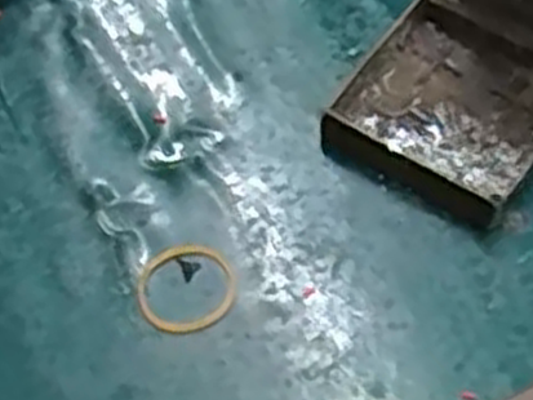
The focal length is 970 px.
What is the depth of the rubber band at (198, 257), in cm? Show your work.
Edge pixels: (135, 289), (236, 289)
Physical size: about 3.3 cm
Size in the image = 236 - 135 = 101 px
Distance = focal length * physical size / size in the image = 970 * 3.3 / 101 = 31.7 cm
